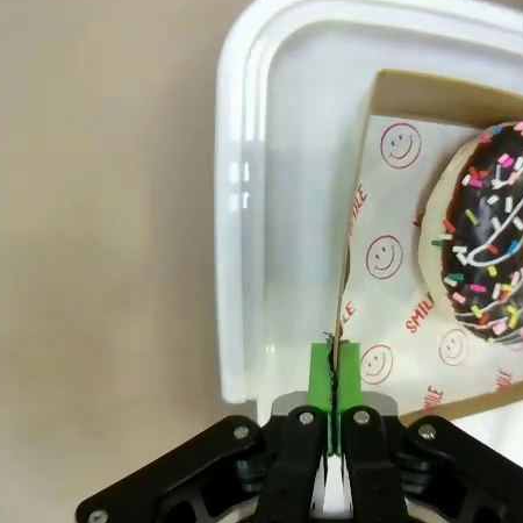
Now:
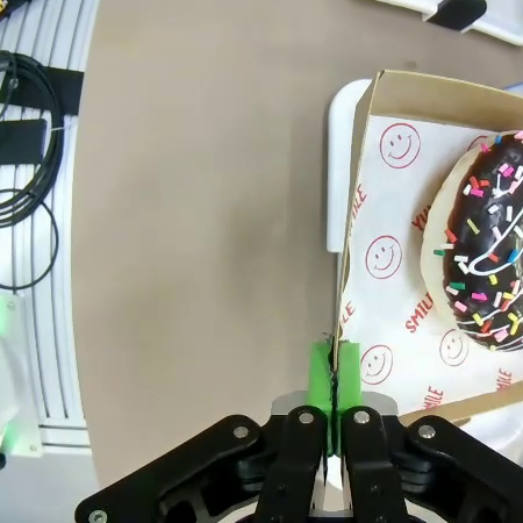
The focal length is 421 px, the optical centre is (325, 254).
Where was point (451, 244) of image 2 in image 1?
moved
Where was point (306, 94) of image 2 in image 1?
[191, 26]
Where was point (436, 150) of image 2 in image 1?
moved
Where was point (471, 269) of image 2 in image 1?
moved
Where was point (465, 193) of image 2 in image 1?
moved
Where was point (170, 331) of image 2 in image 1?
[11, 458]
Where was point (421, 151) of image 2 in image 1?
moved
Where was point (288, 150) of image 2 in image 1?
[147, 162]
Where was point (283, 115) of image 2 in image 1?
[135, 82]
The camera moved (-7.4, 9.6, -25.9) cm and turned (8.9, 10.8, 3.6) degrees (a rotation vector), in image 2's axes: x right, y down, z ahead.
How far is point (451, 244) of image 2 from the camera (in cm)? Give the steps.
Same point in image 1: it moved, so can't triangulate
Depth ~ 16.1 cm
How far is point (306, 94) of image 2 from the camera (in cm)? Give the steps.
Same point in image 1: (191, 26)
Lens distortion: too large to triangulate
Depth ~ 41.7 cm
